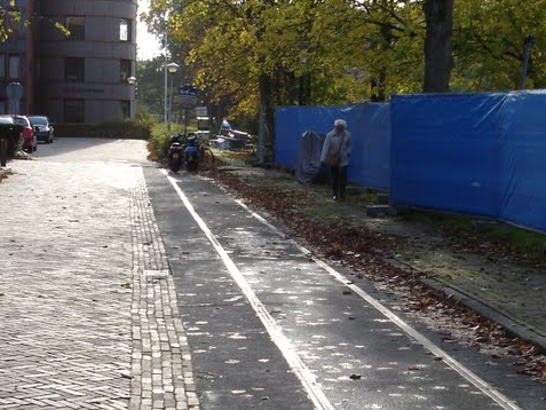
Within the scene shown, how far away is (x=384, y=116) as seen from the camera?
28225 millimetres

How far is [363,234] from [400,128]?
3.98 m

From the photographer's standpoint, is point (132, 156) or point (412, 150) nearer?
point (412, 150)

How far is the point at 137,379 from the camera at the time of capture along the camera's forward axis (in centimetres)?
913

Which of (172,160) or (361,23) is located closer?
(361,23)

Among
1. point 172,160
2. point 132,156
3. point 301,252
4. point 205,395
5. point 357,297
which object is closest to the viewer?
point 205,395

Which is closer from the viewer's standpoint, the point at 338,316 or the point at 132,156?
the point at 338,316

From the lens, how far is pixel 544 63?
31.8 metres

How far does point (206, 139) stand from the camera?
49091 mm

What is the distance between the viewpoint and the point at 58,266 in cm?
1598

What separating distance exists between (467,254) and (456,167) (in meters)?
4.81

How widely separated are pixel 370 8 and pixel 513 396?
26380 mm

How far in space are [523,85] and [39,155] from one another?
4024cm

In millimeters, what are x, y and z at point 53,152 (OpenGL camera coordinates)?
(-11142, 2618, -64238)

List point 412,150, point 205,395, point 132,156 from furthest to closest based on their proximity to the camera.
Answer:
point 132,156 → point 412,150 → point 205,395

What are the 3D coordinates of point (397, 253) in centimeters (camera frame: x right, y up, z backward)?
(182, -71, -1825)

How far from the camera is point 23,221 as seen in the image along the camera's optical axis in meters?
22.6

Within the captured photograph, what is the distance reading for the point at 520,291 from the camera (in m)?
13.8

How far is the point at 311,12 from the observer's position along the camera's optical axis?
33.1 meters

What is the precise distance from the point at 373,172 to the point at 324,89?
23.4 metres

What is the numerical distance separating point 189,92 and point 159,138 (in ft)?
17.1

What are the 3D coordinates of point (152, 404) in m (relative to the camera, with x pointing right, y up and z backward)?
(-0.80, -1.34, -8.34)

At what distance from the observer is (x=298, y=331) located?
455 inches
